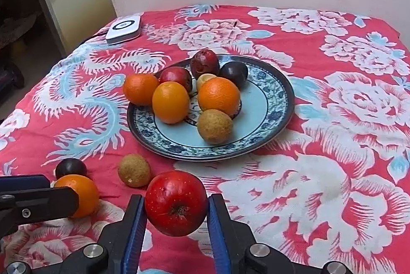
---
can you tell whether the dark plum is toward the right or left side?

left

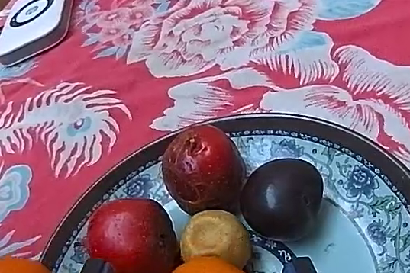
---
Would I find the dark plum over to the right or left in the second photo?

right

